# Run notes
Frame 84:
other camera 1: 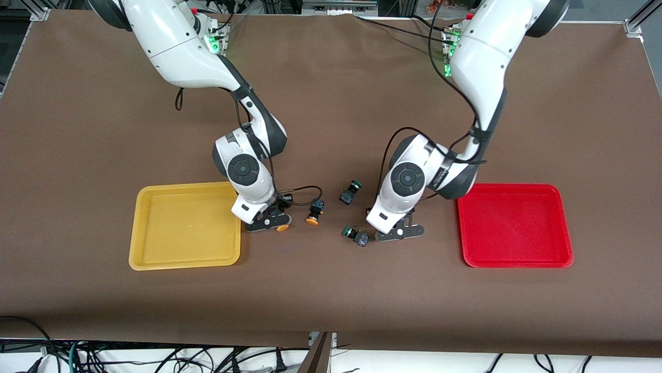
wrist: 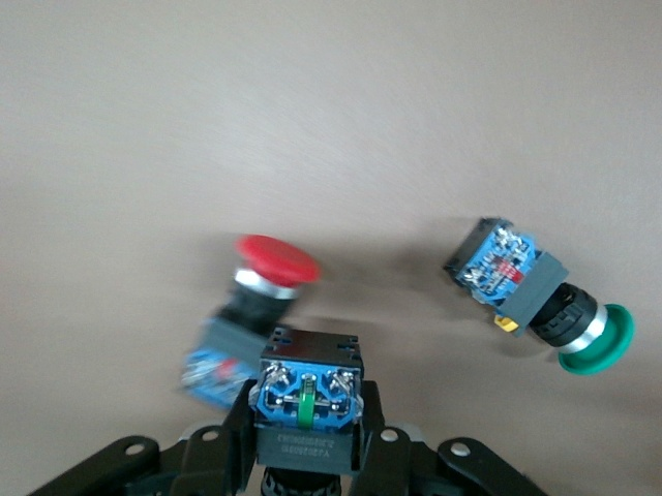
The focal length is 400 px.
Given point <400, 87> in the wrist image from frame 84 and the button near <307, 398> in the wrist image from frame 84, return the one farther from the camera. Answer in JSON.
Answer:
{"result": "point <400, 87> in the wrist image from frame 84"}
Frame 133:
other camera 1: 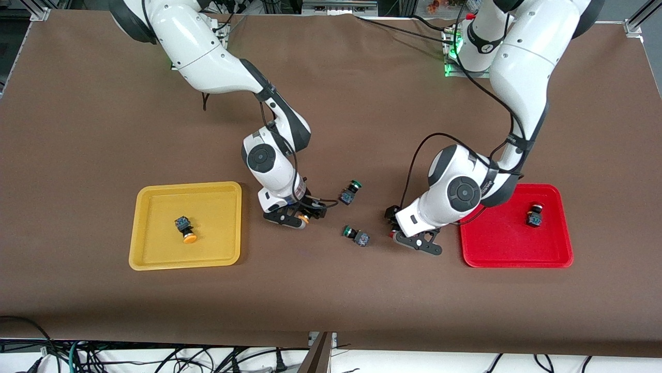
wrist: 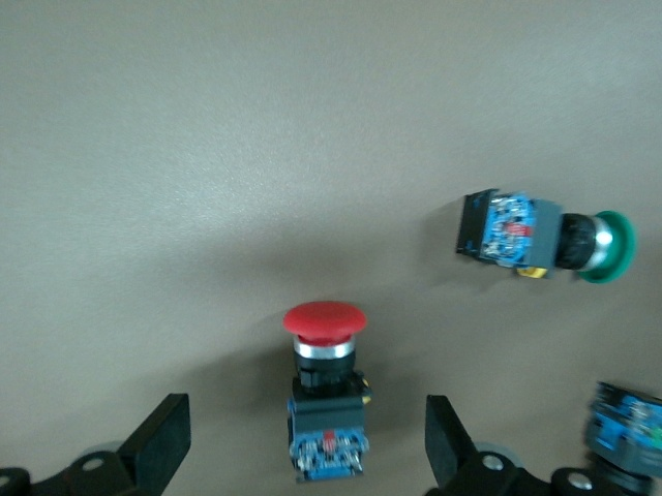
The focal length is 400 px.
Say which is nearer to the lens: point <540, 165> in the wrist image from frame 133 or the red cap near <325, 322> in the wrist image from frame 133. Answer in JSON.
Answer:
{"result": "red cap near <325, 322> in the wrist image from frame 133"}
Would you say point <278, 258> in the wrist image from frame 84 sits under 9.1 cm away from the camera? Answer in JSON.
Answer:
{"result": false}
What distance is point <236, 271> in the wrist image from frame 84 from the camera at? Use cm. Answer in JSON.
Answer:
{"result_cm": 20.5}
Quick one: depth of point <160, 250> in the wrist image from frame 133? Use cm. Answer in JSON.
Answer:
{"result_cm": 19.2}
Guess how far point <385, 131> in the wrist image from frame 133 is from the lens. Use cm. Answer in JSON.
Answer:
{"result_cm": 20.6}
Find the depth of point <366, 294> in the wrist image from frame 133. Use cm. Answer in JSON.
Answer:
{"result_cm": 21.0}
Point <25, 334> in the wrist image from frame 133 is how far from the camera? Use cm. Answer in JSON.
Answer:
{"result_cm": 18.5}
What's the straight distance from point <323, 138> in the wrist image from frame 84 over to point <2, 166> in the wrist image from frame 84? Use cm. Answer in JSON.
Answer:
{"result_cm": 16.3}
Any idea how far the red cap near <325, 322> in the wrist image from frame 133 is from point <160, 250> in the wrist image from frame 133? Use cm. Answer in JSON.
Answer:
{"result_cm": 8.7}
